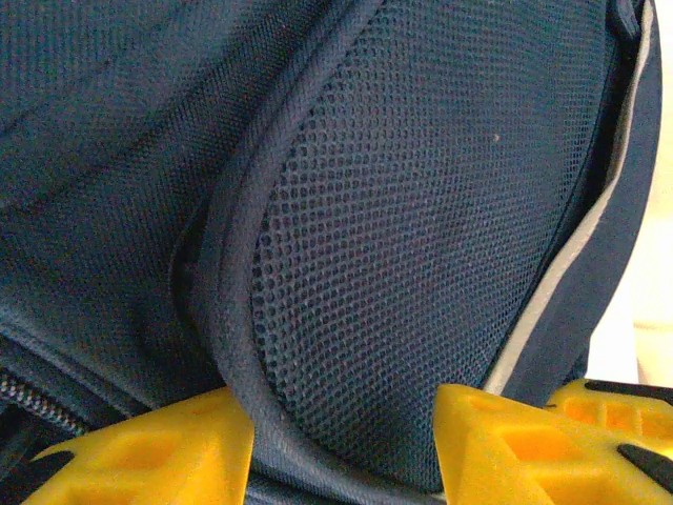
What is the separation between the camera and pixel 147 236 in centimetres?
7.5

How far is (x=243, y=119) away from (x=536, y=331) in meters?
0.115

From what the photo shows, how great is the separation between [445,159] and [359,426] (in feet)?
0.205

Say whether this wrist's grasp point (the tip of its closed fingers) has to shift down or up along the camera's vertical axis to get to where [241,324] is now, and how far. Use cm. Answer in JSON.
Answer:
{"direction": "up", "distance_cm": 2.3}

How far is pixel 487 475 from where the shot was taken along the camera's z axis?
0.063m

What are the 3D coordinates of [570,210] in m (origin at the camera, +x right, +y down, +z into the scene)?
(0.083, -0.015, 0.146)

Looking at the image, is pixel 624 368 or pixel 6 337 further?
pixel 624 368

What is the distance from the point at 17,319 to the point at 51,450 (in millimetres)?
22

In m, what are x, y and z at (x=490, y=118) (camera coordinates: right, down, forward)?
(0.040, -0.035, 0.108)

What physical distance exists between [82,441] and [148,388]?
0.012 m

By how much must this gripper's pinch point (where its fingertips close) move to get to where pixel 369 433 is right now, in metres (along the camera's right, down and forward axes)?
(0.005, 0.003, -0.009)

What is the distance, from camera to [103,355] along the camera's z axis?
6.8 cm

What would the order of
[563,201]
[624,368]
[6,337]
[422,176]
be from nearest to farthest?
[6,337] < [422,176] < [563,201] < [624,368]

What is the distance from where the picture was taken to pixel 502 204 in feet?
0.378

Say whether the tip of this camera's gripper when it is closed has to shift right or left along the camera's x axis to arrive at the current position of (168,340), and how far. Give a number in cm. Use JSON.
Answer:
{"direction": "left", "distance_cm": 3.3}

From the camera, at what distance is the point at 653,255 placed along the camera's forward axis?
20.79 inches

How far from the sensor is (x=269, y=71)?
8.1 cm

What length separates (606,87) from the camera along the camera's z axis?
159 mm

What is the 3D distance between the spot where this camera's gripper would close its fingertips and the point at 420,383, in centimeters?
1.8

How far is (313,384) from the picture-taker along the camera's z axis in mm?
75

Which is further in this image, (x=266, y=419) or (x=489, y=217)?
(x=489, y=217)

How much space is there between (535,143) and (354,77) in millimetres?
76

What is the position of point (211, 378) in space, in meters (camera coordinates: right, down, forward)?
(-0.025, 0.025, 0.083)

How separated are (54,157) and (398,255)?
6.4 cm

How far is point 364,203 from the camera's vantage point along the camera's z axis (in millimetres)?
81

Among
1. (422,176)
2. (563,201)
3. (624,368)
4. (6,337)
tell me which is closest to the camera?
(6,337)
